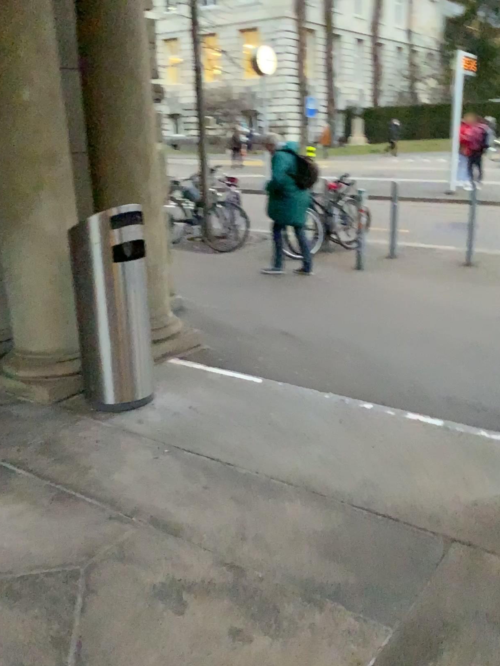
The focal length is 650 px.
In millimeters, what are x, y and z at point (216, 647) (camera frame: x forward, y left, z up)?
(1818, 92, -870)

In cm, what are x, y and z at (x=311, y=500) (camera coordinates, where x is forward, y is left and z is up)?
(251, -24, -64)

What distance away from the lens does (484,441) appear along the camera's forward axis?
9.65 feet

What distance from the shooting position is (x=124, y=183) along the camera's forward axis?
3.89 meters

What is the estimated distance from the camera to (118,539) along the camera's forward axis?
231cm

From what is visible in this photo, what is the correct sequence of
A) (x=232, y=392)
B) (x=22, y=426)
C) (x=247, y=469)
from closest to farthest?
(x=247, y=469)
(x=22, y=426)
(x=232, y=392)

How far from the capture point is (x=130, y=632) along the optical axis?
1.89 metres

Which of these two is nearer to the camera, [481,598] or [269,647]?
[269,647]

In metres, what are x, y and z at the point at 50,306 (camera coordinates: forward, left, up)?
(3.51, 1.06, 0.14)

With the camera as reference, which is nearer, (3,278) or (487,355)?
(3,278)

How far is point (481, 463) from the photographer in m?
2.75

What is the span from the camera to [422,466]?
2.73m

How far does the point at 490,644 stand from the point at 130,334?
2211mm

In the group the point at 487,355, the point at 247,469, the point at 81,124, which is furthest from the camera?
the point at 487,355

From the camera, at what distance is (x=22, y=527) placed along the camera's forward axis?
2407mm

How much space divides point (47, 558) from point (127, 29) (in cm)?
280

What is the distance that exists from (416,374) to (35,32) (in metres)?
2.92

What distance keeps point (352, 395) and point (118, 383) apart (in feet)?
4.59

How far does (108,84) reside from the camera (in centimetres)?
372

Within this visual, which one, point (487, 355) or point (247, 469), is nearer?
point (247, 469)

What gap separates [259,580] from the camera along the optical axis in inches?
81.6

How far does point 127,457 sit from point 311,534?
3.22 ft

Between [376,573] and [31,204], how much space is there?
246 cm
